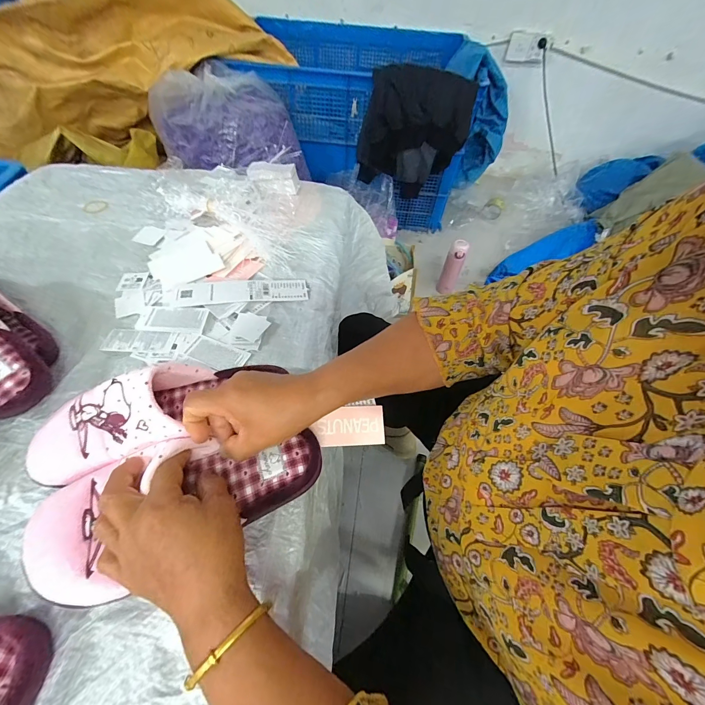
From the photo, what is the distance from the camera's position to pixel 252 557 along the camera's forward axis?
0.302m

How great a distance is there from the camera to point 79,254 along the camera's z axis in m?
0.517

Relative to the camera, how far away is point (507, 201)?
4.881 feet

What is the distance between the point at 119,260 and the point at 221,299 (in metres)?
0.214

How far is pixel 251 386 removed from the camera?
0.956 ft

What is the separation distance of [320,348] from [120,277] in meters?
0.342

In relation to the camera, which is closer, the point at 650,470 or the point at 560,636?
the point at 650,470

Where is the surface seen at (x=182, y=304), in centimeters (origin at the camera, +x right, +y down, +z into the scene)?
(-24.2, -6.8, 45.2)

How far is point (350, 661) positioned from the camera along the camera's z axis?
0.388 m

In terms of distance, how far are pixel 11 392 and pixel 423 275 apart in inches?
52.61

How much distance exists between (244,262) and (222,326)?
12.8 cm

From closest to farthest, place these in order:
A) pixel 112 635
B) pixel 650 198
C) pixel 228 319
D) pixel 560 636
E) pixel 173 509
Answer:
1. pixel 560 636
2. pixel 173 509
3. pixel 112 635
4. pixel 228 319
5. pixel 650 198

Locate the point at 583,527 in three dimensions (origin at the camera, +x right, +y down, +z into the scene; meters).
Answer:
(0.136, 0.103, 0.186)

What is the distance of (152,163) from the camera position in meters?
1.017

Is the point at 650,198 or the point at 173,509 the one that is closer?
the point at 173,509

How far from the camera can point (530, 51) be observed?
53.17 inches

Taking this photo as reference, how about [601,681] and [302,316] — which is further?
[302,316]

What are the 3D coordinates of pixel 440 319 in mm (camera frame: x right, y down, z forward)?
(89, -33, 320)

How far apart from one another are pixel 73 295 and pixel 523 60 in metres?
1.886

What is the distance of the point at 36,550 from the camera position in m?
0.271

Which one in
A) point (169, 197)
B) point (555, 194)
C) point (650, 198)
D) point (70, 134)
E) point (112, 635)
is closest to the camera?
point (112, 635)

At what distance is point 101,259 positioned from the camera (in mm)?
515

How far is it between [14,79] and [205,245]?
1.100 m
